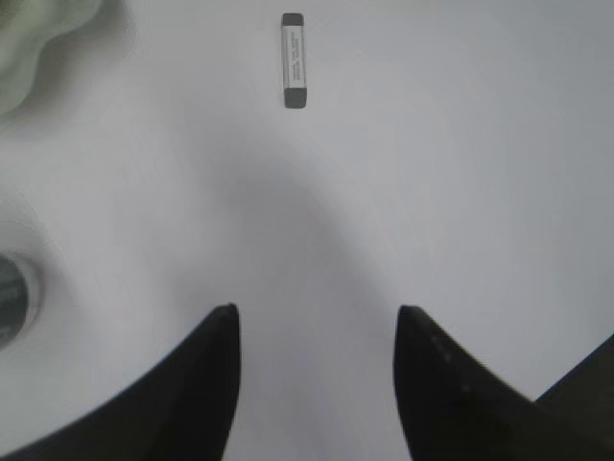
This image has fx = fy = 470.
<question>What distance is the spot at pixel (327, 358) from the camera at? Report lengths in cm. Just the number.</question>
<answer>32.4</answer>
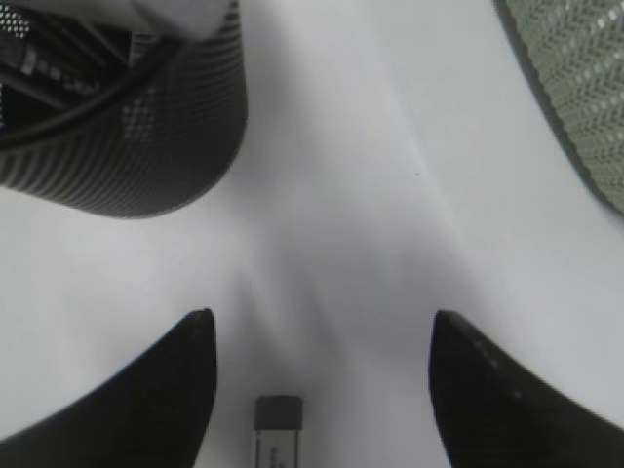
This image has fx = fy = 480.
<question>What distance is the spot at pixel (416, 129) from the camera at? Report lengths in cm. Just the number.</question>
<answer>17.5</answer>
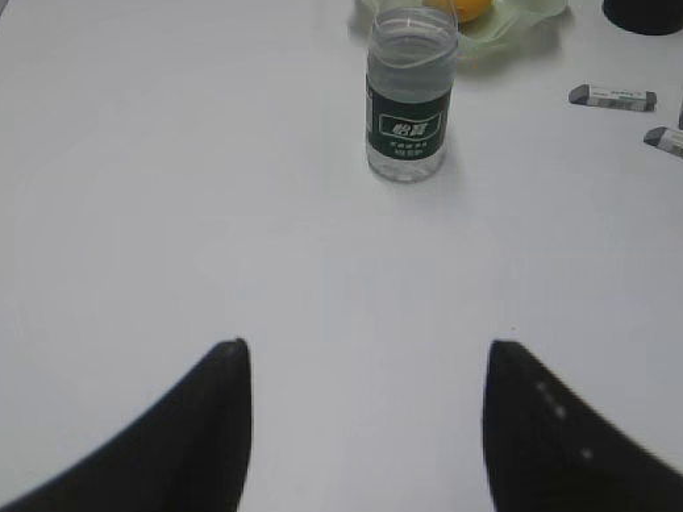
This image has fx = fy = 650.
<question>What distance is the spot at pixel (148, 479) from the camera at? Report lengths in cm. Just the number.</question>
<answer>7.7</answer>
